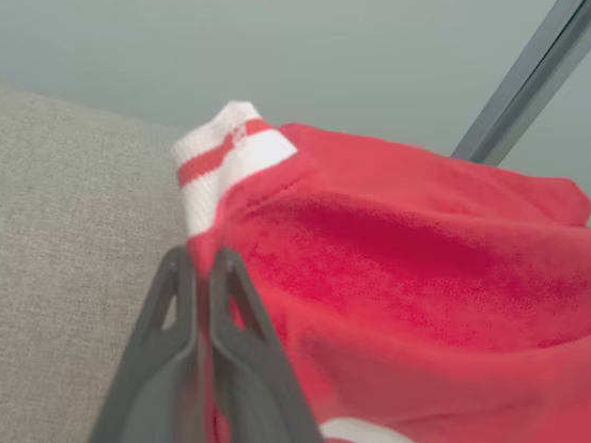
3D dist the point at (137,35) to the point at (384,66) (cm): 27
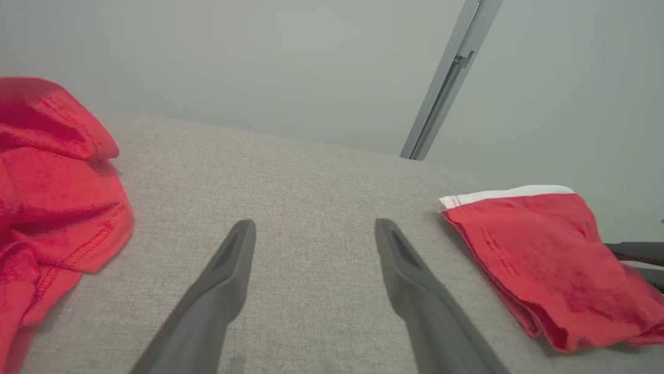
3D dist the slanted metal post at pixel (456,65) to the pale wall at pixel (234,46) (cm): 45
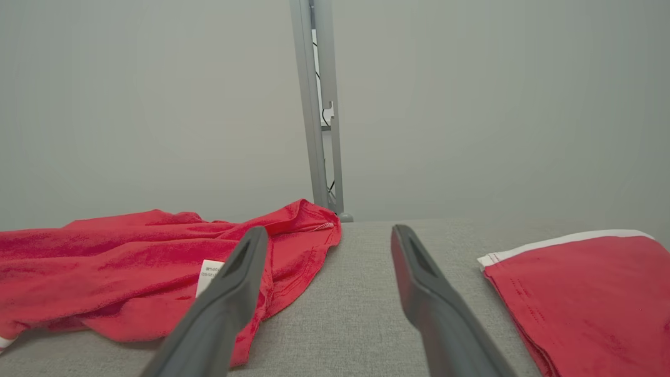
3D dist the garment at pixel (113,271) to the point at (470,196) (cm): 68
